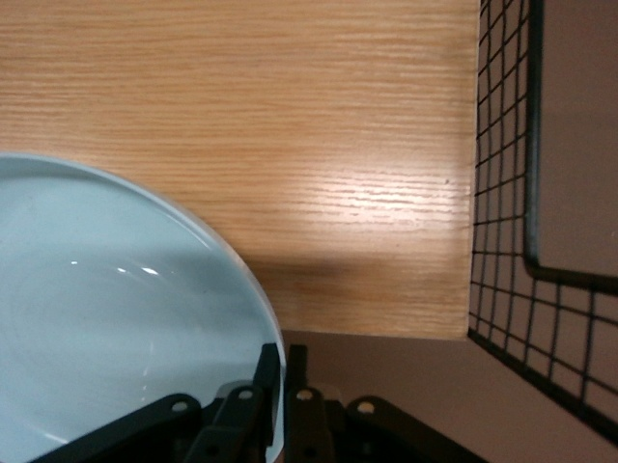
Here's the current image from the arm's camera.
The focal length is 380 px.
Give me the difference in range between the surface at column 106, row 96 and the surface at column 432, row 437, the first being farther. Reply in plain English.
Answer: The additional distance from the camera to the surface at column 106, row 96, beyond the surface at column 432, row 437, is 2.8 inches.
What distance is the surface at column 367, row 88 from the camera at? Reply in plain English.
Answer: From the viewpoint of this photo, the surface at column 367, row 88 is 6.3 inches away.
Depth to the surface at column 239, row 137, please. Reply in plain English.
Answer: The surface at column 239, row 137 sits 6.4 inches from the camera.
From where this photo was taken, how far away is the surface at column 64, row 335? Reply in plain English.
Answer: The surface at column 64, row 335 appears at a camera distance of 6.7 inches.
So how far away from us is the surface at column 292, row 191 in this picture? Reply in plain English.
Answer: Relative to the camera, the surface at column 292, row 191 sits at a depth of 6.3 inches.
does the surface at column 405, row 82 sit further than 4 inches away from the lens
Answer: Yes.
